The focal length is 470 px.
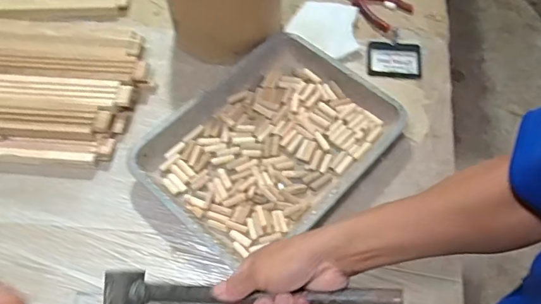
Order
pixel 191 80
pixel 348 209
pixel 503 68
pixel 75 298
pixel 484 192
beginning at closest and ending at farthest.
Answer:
1. pixel 484 192
2. pixel 75 298
3. pixel 348 209
4. pixel 191 80
5. pixel 503 68

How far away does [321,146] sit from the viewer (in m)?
0.774

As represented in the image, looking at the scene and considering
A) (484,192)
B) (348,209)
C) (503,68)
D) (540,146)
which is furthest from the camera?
(503,68)

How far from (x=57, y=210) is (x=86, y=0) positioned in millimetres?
450

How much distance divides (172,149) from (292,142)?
199 mm

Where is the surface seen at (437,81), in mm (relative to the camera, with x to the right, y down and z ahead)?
(311, -132, 867)

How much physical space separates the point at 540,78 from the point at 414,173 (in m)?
1.361

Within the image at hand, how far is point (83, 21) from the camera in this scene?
92.3 cm

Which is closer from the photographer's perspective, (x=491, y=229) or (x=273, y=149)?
(x=491, y=229)

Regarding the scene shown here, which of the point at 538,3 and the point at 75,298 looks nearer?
the point at 75,298

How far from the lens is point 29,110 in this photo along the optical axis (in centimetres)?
76.7

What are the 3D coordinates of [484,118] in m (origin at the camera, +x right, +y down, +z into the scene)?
(0.793, -0.125, 1.726)

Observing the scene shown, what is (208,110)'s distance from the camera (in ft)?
2.616

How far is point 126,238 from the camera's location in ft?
2.298

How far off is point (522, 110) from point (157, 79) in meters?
1.458

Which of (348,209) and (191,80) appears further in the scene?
(191,80)

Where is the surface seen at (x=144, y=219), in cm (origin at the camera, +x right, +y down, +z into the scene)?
(-19.4, 10.4, 71.6)

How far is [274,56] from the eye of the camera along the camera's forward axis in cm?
84.8

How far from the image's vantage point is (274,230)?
2.284ft

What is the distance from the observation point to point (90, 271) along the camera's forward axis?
674mm

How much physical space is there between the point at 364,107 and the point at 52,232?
21.37 inches

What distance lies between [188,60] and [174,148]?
0.198 meters

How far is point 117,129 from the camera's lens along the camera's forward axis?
78.7 cm
